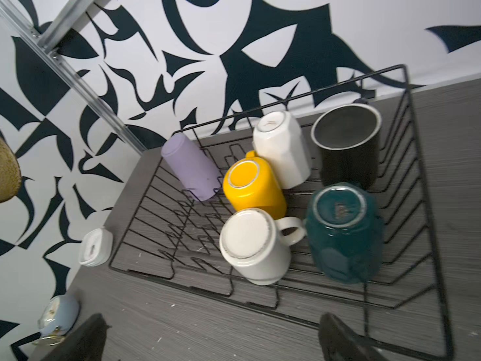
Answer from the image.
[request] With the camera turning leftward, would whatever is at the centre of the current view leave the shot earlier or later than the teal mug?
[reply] Later
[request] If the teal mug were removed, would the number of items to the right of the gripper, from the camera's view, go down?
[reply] Yes
